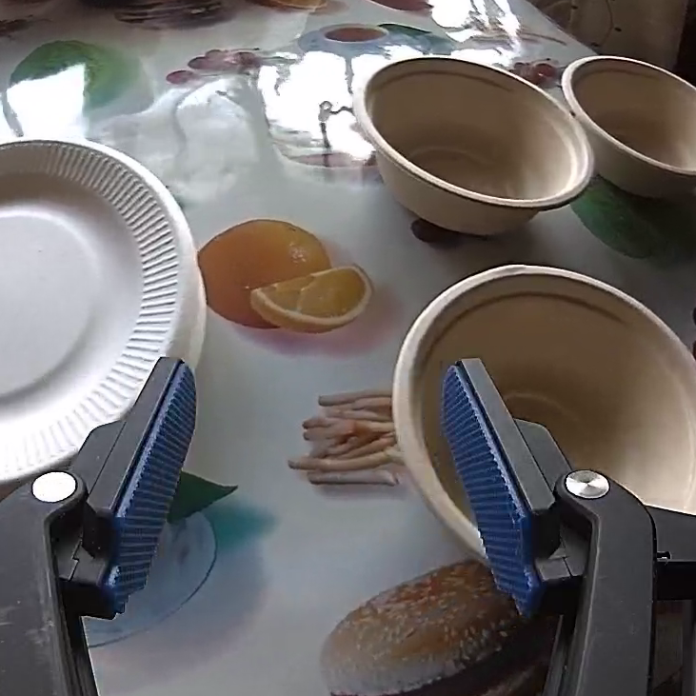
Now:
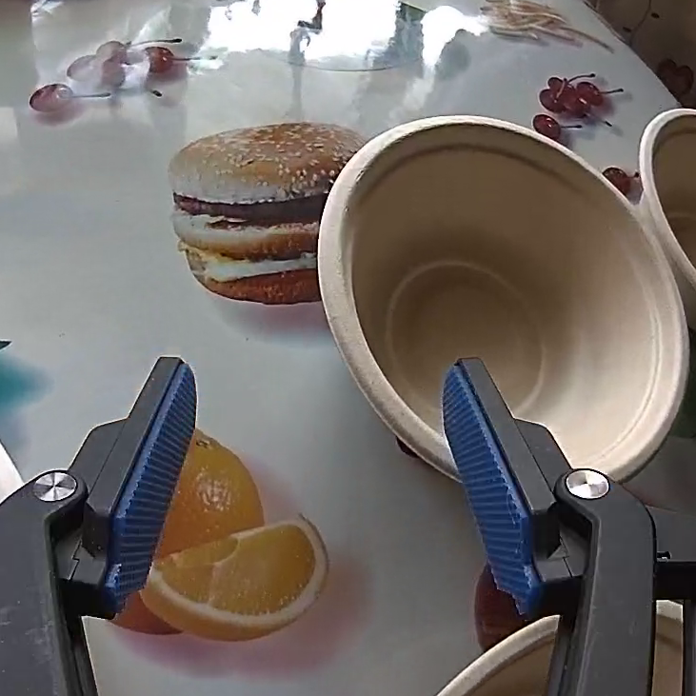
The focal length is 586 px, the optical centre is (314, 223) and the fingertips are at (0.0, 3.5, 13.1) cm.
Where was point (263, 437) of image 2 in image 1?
[329, 227]
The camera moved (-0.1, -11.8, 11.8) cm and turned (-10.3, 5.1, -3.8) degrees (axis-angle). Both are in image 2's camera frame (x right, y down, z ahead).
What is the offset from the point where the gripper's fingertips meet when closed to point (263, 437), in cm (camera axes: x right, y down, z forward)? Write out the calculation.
Match in image 1: (329, 227)
Lens distortion: small
Without the rotation = (329, 227) rotated by (10.3, -5.1, 3.8) degrees = (280, 120)
Parallax in y = 120 - 437 = -317 px
Pixels from centre = 120 - 223 = -103 px
Depth = (focal length × move down - pixels from centre × move ahead) / parallax = (586 × (-11.8) - (-103) × 11.8) / (-317) = (-6914.8 - (-1215.4)) / (-317) = -5699.4 / (-317) = 18.0 cm
Right of the camera ≈ -1.6 cm
Down from the camera ≈ 6.9 cm
From the fingertips = (right, down, depth) - fingertips = (-1.6, 6.9, 18.0) - (0.0, 3.5, 13.1) = (-1.6, 3.4, 4.9) cm
Between the fingers? no
